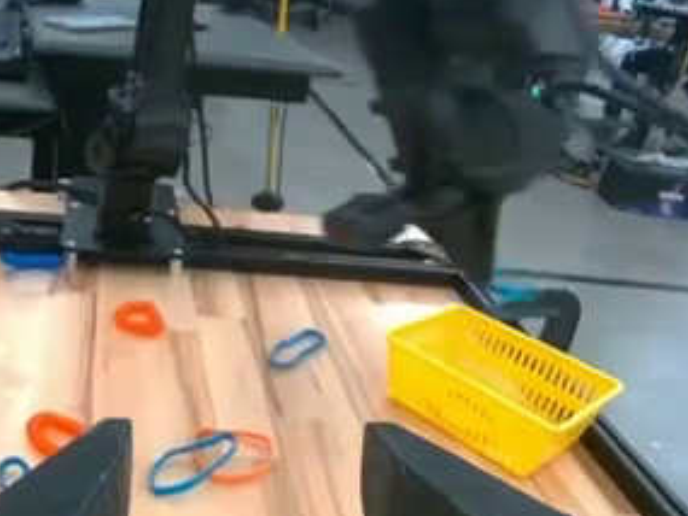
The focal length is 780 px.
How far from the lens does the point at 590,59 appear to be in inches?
17.99

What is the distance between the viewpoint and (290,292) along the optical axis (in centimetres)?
80.0

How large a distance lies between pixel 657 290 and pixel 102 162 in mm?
3028

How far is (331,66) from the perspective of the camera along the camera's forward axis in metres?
1.227

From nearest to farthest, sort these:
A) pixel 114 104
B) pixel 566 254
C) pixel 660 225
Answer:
pixel 114 104
pixel 566 254
pixel 660 225

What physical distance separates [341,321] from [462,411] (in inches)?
7.37

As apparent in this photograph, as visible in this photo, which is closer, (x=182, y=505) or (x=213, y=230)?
(x=182, y=505)

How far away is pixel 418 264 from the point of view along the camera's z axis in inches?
35.08

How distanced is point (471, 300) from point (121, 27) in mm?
690

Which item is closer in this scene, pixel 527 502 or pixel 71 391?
pixel 527 502

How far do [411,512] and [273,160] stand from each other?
150.0 centimetres

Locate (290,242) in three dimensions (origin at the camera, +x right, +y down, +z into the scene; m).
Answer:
(-0.062, -0.017, 0.875)

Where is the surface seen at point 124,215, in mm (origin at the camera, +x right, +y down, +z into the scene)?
(-223, -44, 777)

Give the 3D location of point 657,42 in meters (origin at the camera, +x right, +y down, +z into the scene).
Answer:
(1.491, -1.044, 4.279)

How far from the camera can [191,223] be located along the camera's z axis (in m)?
0.871

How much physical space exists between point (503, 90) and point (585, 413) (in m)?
0.252

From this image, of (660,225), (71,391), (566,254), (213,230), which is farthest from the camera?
(660,225)

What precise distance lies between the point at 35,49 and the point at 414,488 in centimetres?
109.8

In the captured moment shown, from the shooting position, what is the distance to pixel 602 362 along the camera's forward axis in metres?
2.711

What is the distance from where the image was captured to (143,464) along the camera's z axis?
1.654ft

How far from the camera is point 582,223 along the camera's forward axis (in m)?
4.046

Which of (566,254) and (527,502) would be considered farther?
(566,254)

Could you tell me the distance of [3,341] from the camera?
598 mm
